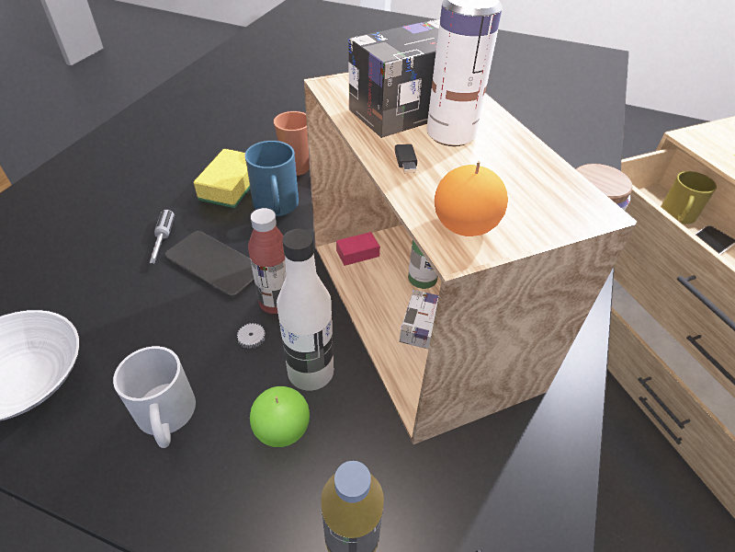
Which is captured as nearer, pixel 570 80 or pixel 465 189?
pixel 465 189

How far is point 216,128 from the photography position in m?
1.072

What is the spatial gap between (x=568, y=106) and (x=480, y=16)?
0.848m

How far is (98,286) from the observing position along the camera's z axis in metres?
0.757

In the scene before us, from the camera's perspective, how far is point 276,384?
650 mm

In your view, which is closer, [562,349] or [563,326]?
[563,326]

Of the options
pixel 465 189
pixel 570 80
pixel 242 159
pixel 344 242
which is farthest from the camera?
pixel 570 80

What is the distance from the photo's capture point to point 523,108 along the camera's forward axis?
3.827 feet

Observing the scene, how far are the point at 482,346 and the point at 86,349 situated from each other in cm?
52.2

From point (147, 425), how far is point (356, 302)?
1.029ft

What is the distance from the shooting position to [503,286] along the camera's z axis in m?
0.434

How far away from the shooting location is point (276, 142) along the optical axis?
2.823 ft

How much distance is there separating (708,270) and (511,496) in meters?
0.692

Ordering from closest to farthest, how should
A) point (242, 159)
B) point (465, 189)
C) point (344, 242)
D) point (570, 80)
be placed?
point (465, 189), point (344, 242), point (242, 159), point (570, 80)

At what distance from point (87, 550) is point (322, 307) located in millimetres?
1131

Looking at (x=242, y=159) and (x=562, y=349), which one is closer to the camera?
(x=562, y=349)

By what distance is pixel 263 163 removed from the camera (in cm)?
88.5

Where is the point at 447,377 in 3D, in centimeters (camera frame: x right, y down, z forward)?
(8.1, 10.2, 51.2)

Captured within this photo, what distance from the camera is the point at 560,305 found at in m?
0.501

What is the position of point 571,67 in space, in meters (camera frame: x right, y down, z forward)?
(0.531, -0.541, 1.322)

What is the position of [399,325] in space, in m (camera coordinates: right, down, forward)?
(0.044, 0.069, 0.714)

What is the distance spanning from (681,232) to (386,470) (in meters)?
0.800

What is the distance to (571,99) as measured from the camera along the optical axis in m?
1.200
